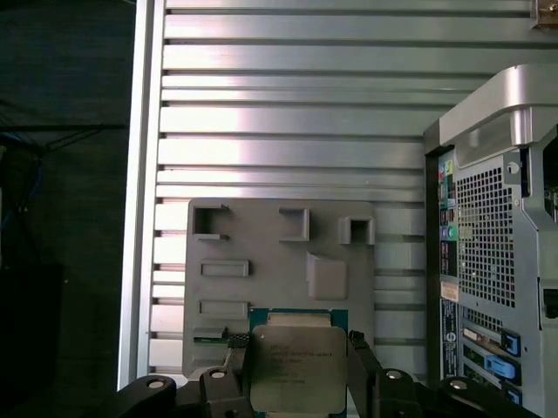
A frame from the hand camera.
Question: what is distance between the cpu at (297, 373) and the grey tray at (279, 262)
Answer in cm.
Answer: 24.8 cm

Question: Given the cpu at (297, 373) and the grey tray at (279, 262), return the one farther from the camera.
Answer: the grey tray

Question: What distance is the surface at (256, 202) from the camera at? Answer in cm.
Answer: 40.7 cm

Question: Give an estimate of the distance between the surface at (509, 246) and the surface at (256, 202). Answer in cm.
Answer: 25.1 cm

